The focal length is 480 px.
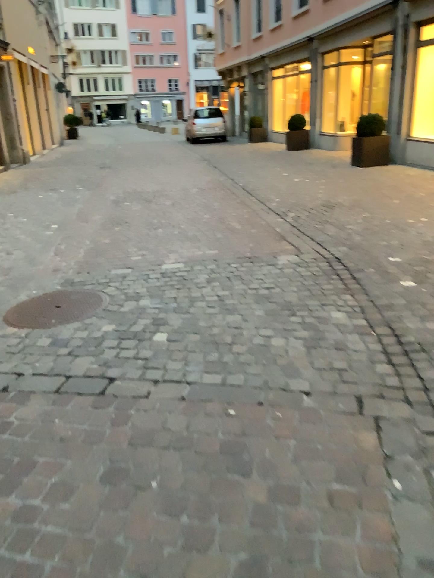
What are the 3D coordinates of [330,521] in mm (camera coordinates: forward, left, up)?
(1536, -364, -765)

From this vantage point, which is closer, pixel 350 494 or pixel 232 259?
pixel 350 494

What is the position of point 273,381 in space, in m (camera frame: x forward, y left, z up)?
(2.35, -0.28, -0.48)

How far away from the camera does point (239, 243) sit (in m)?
4.62

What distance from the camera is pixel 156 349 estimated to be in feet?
8.90

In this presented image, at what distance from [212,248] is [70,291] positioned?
142 cm

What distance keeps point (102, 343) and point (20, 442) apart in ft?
2.97

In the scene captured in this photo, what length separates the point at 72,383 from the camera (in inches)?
95.0

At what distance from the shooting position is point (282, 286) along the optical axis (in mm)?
3562

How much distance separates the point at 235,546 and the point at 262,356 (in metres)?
1.23

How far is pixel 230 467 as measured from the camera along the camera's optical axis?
69.9 inches

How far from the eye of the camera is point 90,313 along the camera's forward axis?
3.26 m

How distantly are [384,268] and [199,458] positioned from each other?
2603 millimetres

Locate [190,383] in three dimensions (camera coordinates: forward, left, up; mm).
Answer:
(2361, 129, -498)

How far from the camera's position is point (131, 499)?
1.65 metres

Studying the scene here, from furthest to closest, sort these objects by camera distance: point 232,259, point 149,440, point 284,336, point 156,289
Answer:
point 232,259 > point 156,289 > point 284,336 > point 149,440

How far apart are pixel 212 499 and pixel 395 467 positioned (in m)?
0.68

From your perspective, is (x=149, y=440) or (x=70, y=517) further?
(x=149, y=440)

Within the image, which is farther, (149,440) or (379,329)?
(379,329)

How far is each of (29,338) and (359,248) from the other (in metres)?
2.91

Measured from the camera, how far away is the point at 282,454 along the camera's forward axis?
72.4 inches

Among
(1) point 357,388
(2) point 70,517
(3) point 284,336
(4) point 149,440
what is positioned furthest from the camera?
(3) point 284,336

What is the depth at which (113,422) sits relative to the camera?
6.81 feet
